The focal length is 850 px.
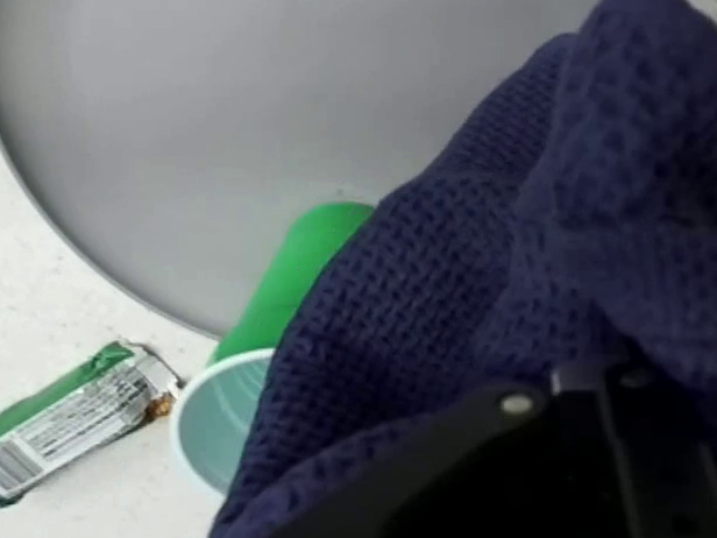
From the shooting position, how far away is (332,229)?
1.221 ft

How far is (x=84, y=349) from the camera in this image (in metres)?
0.466

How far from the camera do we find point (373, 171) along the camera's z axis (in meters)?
0.383

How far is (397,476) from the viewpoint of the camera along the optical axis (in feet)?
0.343

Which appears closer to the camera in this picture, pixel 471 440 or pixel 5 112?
pixel 471 440

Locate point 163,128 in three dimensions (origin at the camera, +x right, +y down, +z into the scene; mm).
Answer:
(-81, -60, 384)

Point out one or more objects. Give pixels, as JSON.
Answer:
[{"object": "towel", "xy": [445, 273]}]

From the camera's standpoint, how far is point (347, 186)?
0.389 m

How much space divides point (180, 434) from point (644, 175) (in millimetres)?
232

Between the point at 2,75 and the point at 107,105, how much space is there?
39 mm

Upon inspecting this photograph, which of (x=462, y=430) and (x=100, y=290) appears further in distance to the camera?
(x=100, y=290)

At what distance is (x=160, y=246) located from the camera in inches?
16.35

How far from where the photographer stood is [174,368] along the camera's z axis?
467mm

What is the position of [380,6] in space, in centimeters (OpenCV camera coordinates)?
(0.9, -10.5, 34.0)

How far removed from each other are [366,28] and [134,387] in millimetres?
226

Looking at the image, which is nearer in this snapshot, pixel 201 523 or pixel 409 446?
pixel 409 446

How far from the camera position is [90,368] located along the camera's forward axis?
1.509 ft

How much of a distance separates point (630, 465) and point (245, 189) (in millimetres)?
317
